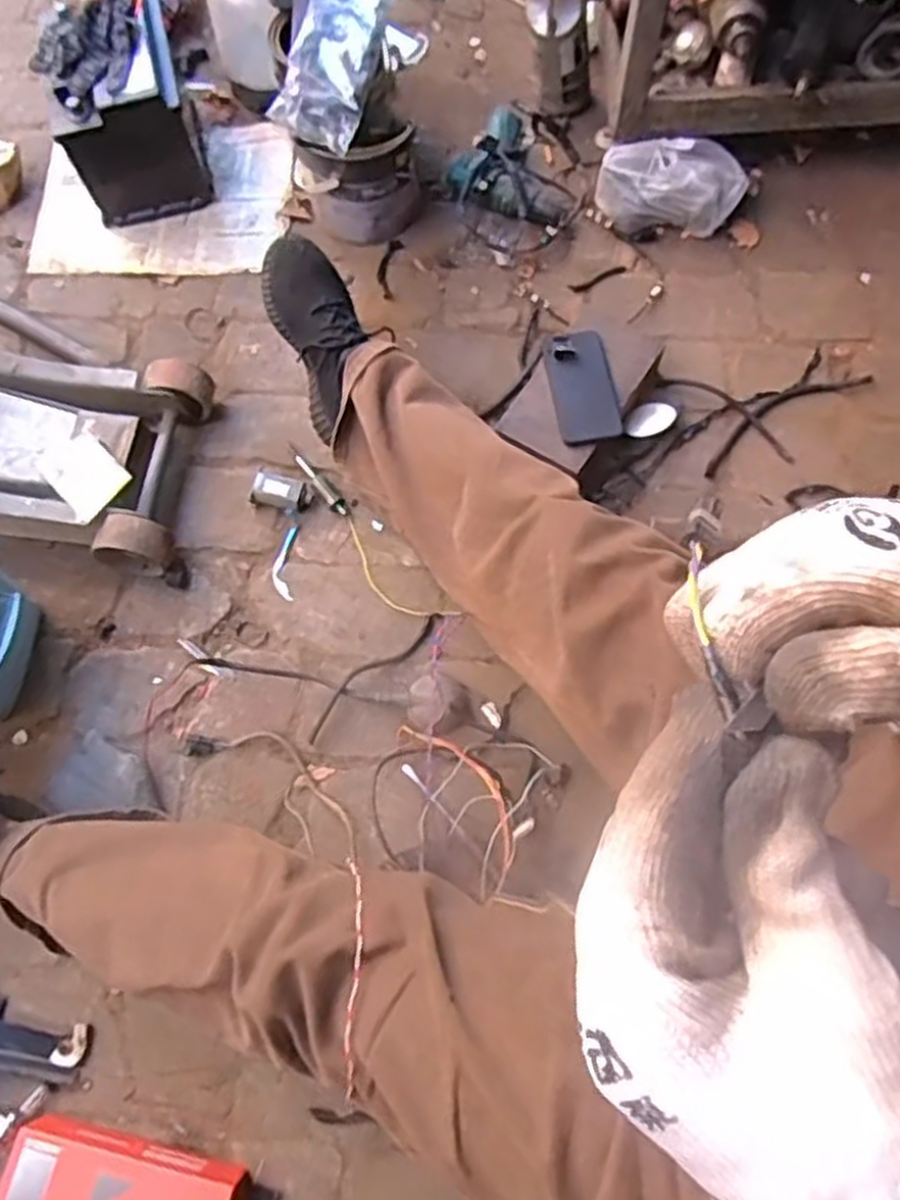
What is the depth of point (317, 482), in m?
1.010
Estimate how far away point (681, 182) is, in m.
1.059
